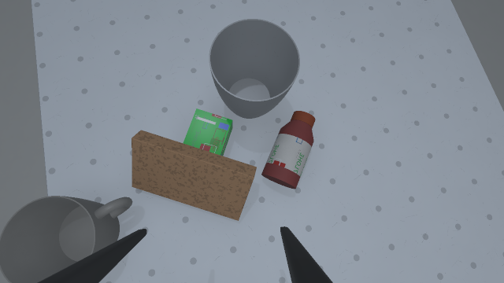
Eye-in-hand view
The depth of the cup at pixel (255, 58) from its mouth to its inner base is 4.0 inches.
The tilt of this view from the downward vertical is 13 degrees.
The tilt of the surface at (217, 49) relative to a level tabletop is 87 degrees.
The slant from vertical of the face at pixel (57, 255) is 9 degrees.
